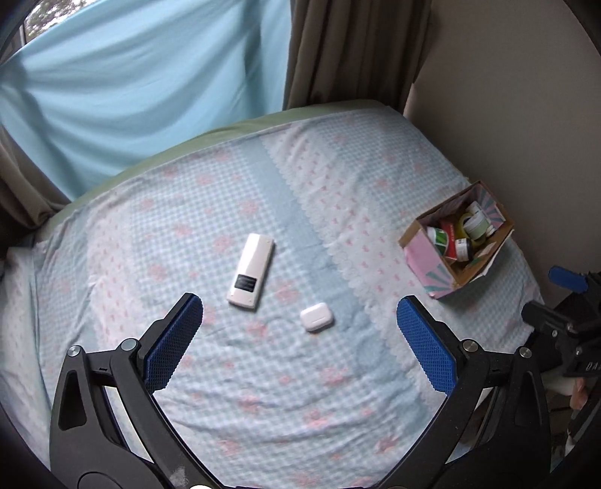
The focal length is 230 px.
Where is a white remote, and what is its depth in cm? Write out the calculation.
Position in the image: (247, 282)
Edges: (237, 266), (264, 274)
Apparent span = sqrt((264 - 237)^2 + (274 - 266)^2) = 28 px
Real span: about 5.7 cm
Depth = focal length * real span / apparent span = 230 * 5.7 / 28 = 46.8 cm
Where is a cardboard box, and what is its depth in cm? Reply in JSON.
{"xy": [439, 277], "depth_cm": 41.0}
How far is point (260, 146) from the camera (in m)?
0.643
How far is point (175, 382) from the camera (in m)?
0.326
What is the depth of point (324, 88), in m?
0.777
